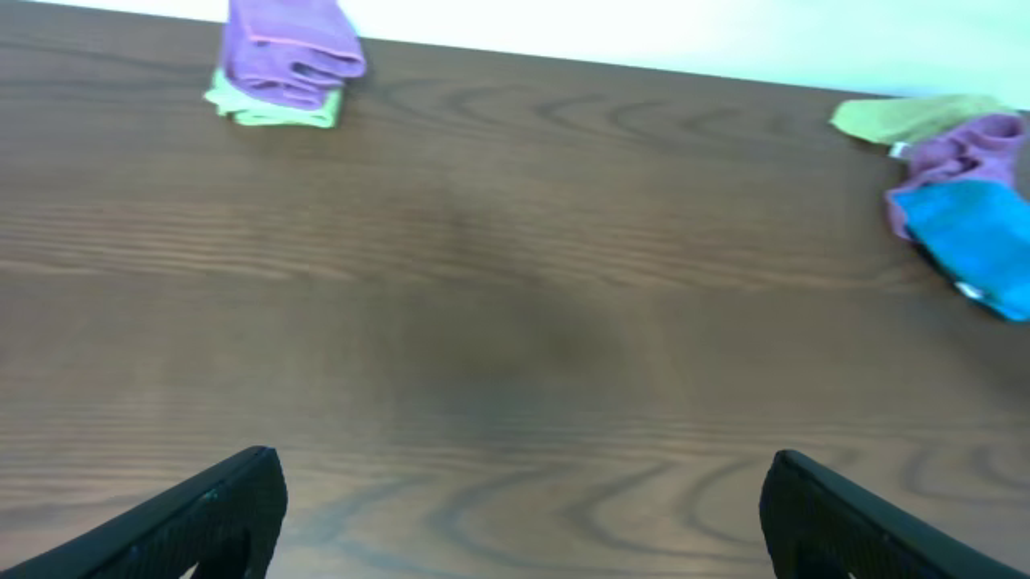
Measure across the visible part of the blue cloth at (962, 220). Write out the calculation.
Physical size: about 13.4 cm
Endpoints: (962, 180), (962, 291)
Apparent size = 291 - 180 = 111 px
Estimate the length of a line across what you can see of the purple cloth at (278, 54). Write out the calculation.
Physical size: about 14.0 cm
Endpoints: (222, 54), (362, 54)
Apparent size = 362 - 222 = 140 px
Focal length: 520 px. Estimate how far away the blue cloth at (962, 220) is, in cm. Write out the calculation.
Depth = focal length * physical size / apparent size = 520 * 13.4 / 111 = 62.8 cm
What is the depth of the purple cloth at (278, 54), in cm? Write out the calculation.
Depth = focal length * physical size / apparent size = 520 * 14.0 / 140 = 52.0 cm
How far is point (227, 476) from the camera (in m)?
0.08
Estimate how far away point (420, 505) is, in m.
0.41
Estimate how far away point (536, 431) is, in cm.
45.8
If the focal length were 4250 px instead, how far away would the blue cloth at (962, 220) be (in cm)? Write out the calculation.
Depth = focal length * physical size / apparent size = 4250 * 13.4 / 111 = 513.1 cm
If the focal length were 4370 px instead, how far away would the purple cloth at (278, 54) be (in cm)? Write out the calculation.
Depth = focal length * physical size / apparent size = 4370 * 14.0 / 140 = 437.0 cm
